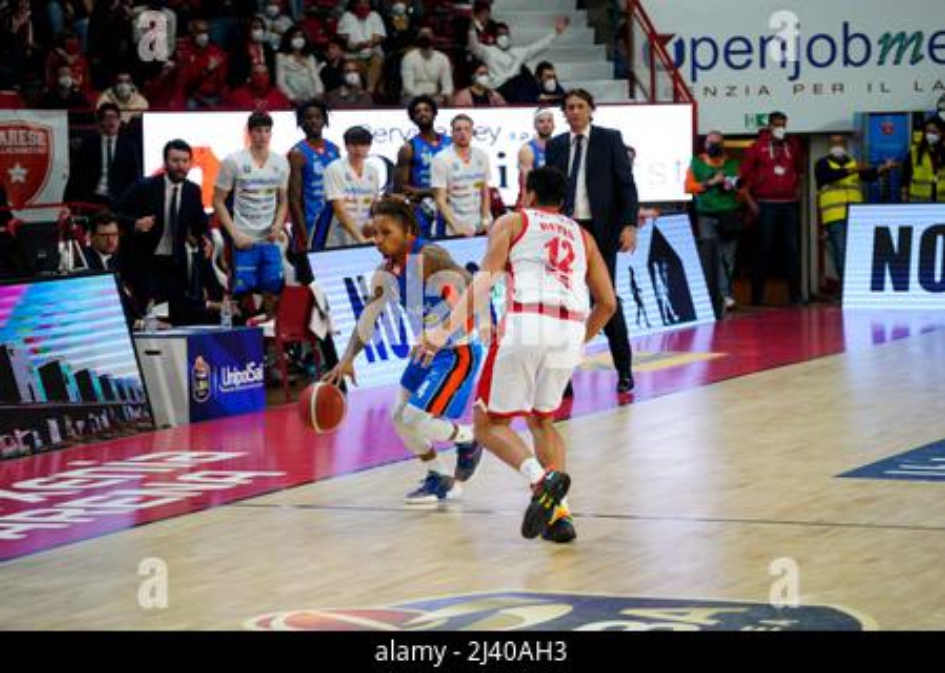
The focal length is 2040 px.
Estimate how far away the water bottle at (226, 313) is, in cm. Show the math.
Edge pixels: (226, 294), (226, 327)
True span ≈ 27.7 cm
Span in pixels = 327 - 294 = 33 px
Depth = focal length × true span / span in pixels = 2040 × 27.7 / 33 = 1712.4 cm
